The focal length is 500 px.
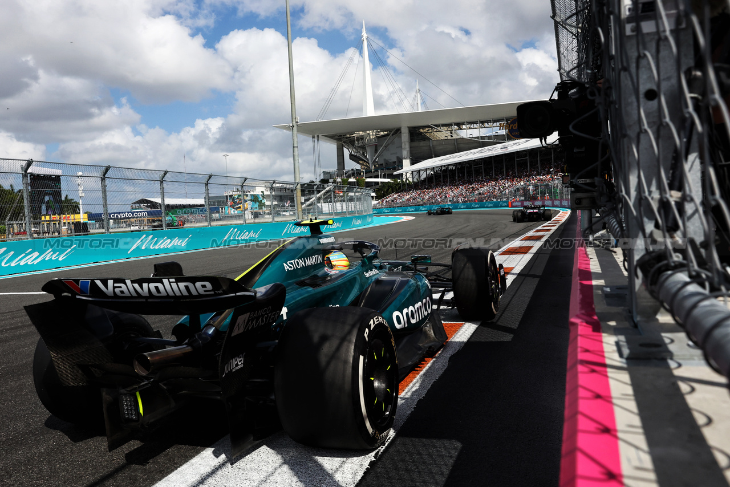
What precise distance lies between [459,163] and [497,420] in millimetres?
67105

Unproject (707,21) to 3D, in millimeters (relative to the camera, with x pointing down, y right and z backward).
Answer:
(-523, 809, -1181)

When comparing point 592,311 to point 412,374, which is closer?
point 592,311

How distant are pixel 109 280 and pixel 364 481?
141 centimetres

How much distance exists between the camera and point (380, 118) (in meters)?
75.8

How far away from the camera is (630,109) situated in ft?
6.21

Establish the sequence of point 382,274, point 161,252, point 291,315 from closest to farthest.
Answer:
point 291,315, point 382,274, point 161,252

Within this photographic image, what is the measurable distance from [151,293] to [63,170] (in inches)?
424

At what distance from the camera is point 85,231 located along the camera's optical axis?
39.0 ft

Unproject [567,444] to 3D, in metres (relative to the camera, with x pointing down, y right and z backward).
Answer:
(0.58, 0.58, -1.43)

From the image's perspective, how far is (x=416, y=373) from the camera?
347cm

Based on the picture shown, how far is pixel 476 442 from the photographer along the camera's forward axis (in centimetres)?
244

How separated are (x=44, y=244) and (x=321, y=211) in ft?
48.2

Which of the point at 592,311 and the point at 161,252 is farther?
the point at 161,252

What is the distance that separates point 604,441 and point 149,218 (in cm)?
1410

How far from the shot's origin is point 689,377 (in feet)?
5.59

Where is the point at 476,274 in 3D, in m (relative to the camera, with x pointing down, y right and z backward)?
(0.28, 1.00, -4.50)

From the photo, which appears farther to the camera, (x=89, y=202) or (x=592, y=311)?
(x=89, y=202)

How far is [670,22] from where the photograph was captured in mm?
1769

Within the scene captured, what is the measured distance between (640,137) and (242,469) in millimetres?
2186

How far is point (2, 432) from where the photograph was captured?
2.76 m

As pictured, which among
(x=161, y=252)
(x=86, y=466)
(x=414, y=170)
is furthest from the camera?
(x=414, y=170)

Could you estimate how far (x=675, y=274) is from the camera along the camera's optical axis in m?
1.48
